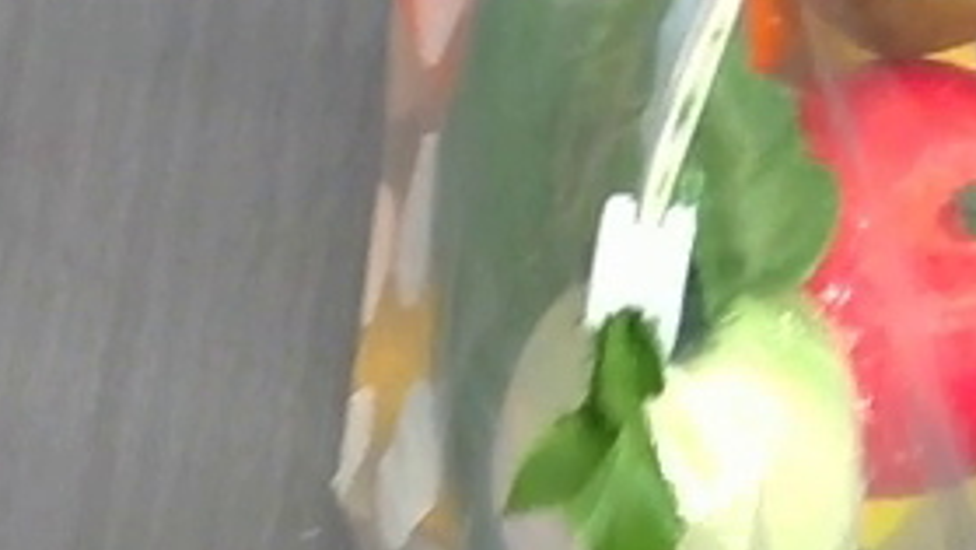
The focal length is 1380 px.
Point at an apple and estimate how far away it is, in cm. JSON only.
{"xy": [967, 285], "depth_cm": 21.6}
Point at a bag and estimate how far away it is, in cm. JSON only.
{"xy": [592, 460], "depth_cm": 13.1}
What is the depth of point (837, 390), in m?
0.169
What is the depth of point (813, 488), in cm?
16.4
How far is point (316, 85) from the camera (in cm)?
36.0
